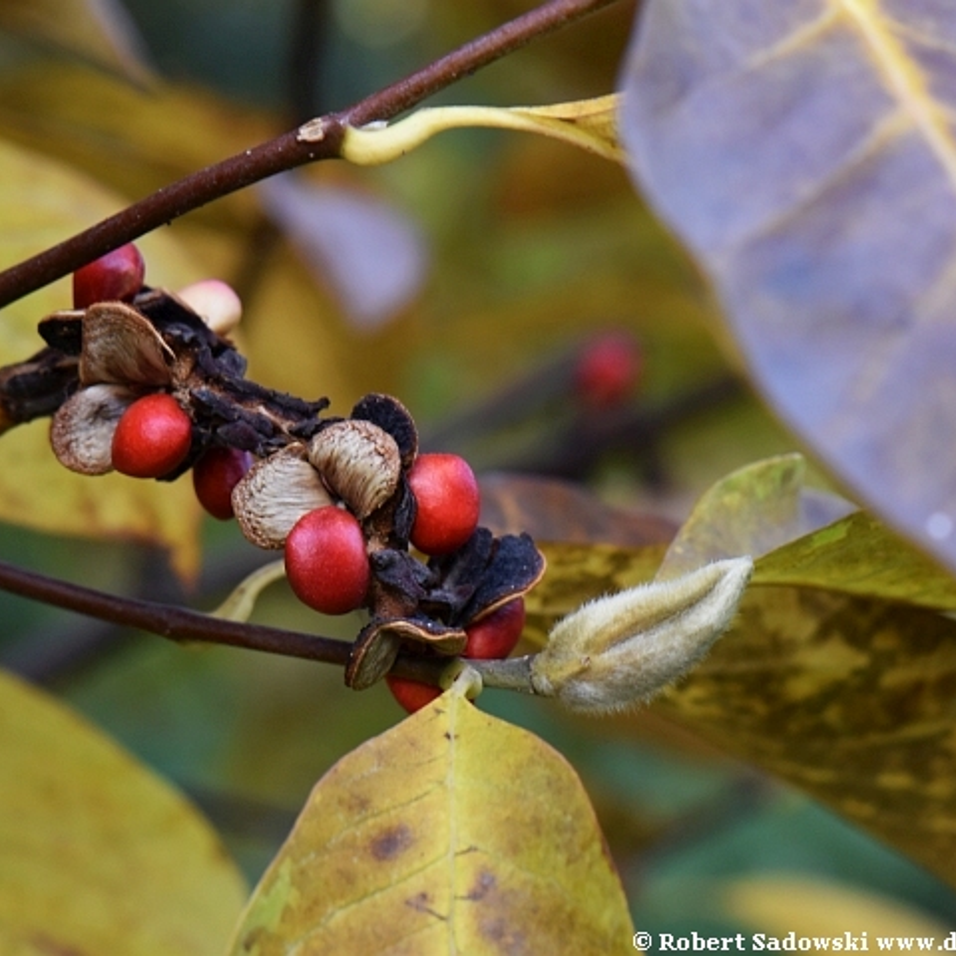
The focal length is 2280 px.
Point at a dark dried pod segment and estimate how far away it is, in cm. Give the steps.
Location: (504, 576)
Opposite edges: (463, 624), (532, 538)
Span in pixels = √((532 - 463)² + (624 - 538)²) = 110 px
Real span ≈ 1.0 cm
Distance from the camera = focal length × real span / span in pixels = 2280 × 1.0 / 110 = 20.7 cm
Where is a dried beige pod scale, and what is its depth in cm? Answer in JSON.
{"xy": [277, 496], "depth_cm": 20.1}
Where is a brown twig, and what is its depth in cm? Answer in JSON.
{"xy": [74, 592], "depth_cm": 21.4}
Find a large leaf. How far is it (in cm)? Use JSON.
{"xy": [853, 680], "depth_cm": 25.2}
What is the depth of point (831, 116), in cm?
17.9
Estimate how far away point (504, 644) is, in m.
0.210
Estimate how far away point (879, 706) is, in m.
0.254
